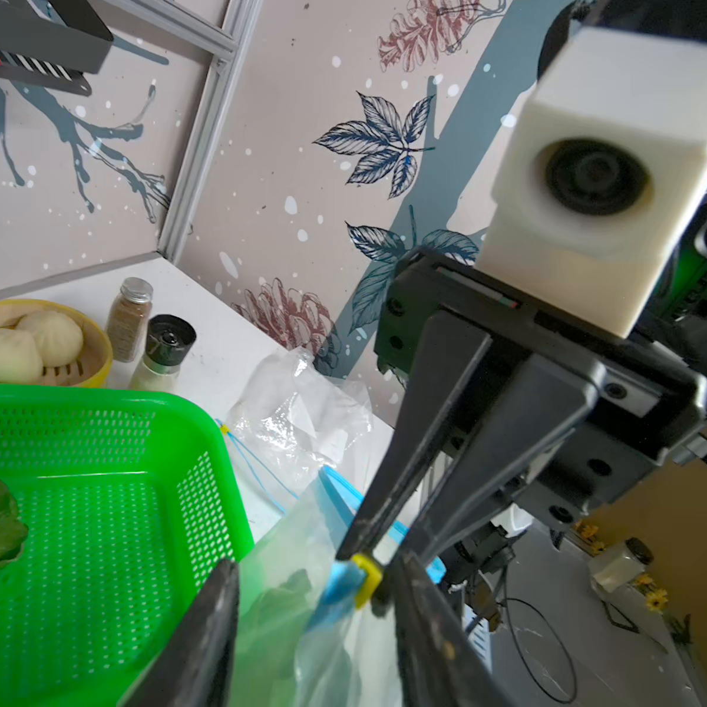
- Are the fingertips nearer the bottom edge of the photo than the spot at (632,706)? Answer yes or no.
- No
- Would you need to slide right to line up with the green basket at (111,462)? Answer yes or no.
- No
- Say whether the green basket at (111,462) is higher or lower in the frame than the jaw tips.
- Higher
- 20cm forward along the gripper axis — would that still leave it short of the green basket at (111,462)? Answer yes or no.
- Yes
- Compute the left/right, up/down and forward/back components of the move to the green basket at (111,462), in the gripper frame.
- Left 23.3cm, down 23.5cm, forward 29.3cm
